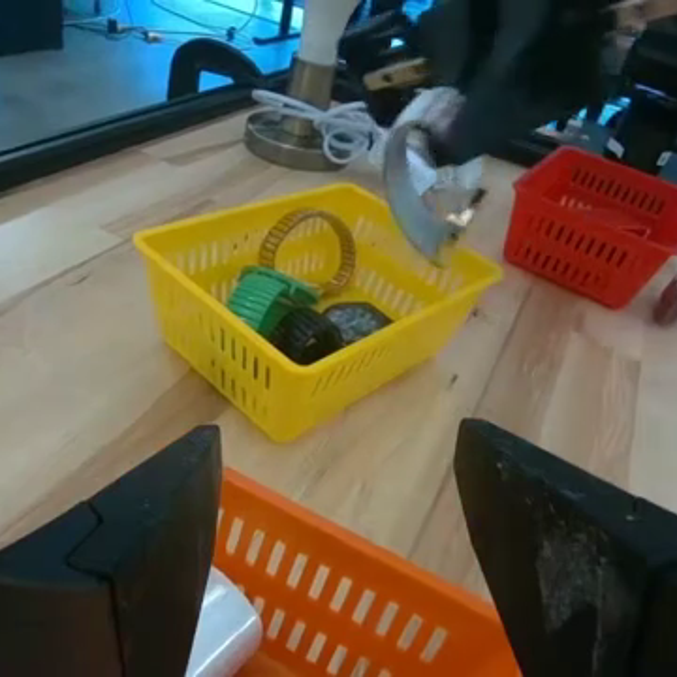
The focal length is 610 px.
Q: how far do the fingers have to go forward to get to the yellow bin at (x=247, y=358)
A: about 13.1 centimetres
Q: gripper has to go right for the yellow bin at (x=247, y=358)? Return a boolean.
A: false
